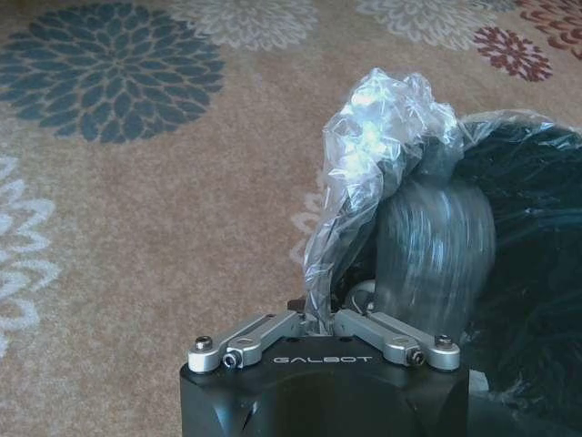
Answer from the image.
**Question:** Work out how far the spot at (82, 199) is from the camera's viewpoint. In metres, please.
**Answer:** 0.499 metres from the camera.

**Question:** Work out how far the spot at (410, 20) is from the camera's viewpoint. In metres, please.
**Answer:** 0.898 metres from the camera.

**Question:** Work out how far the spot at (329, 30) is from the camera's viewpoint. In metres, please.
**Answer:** 0.812 metres from the camera.

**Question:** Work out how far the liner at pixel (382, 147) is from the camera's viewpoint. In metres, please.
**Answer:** 0.181 metres from the camera.

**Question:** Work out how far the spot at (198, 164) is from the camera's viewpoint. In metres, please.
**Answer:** 0.565 metres from the camera.

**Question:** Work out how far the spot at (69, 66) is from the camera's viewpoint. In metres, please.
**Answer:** 0.617 metres from the camera.

